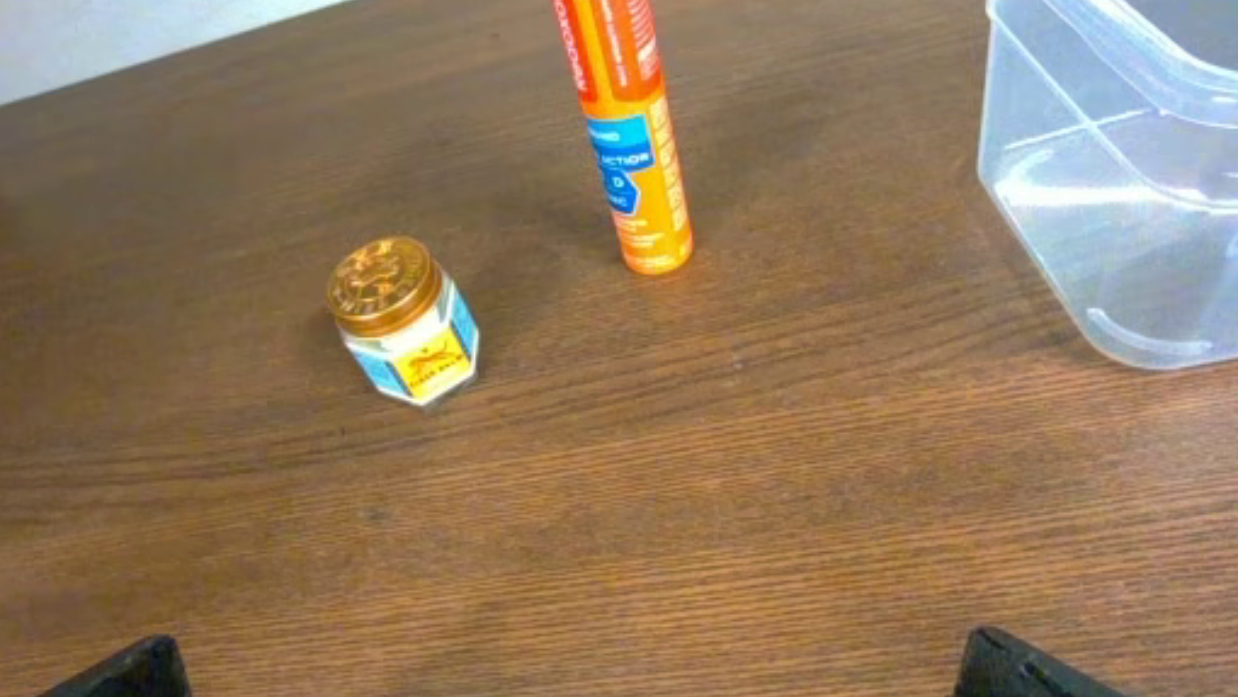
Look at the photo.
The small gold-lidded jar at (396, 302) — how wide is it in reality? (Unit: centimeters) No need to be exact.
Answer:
Around 4 cm
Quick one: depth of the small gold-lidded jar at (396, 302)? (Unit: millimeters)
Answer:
Around 261 mm
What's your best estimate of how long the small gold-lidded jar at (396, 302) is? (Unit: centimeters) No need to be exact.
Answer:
Around 6 cm
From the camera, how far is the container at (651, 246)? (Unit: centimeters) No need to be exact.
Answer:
Around 30 cm
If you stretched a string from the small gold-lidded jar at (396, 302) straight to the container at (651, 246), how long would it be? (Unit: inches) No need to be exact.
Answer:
Around 4 in
